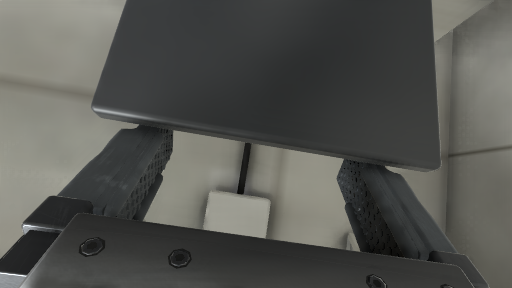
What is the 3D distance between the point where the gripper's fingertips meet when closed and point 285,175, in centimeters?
19.6

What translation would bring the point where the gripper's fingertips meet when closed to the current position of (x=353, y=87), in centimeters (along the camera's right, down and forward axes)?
(4.1, -2.6, -2.8)

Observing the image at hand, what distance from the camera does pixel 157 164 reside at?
126mm

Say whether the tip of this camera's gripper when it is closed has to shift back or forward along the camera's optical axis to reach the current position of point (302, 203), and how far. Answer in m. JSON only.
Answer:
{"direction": "forward", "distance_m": 0.186}

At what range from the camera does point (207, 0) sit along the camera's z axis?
129 mm

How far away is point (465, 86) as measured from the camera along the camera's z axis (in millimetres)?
359

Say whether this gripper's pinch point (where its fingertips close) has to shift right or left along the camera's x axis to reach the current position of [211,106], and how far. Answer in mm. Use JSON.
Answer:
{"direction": "left", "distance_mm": 21}

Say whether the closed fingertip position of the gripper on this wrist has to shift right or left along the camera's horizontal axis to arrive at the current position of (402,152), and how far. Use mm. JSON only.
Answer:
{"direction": "right", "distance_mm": 60}

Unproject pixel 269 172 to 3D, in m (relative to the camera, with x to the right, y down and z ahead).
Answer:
(0.017, 0.035, 0.341)

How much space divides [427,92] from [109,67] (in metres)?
0.141

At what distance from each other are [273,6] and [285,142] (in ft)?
0.220

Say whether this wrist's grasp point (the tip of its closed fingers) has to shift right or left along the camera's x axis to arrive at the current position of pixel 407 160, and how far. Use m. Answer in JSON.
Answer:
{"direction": "right", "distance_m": 0.062}

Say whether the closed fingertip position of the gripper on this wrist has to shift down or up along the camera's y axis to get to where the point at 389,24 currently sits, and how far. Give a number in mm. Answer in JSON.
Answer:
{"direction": "up", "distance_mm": 60}

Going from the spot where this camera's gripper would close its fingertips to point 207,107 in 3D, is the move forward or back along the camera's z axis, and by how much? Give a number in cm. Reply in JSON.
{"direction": "back", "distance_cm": 3.9}

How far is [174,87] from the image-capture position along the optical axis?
0.115 m

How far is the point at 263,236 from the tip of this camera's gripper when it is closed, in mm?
183

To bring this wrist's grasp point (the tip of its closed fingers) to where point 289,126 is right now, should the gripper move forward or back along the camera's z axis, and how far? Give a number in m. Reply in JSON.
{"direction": "back", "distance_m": 0.037}

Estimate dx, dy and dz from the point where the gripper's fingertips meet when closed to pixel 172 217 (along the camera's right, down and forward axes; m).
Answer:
(-0.099, 0.084, 0.169)

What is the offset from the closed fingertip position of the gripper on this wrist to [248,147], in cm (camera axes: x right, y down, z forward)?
(-1.2, 0.4, 17.8)

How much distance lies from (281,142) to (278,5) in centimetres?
6.8
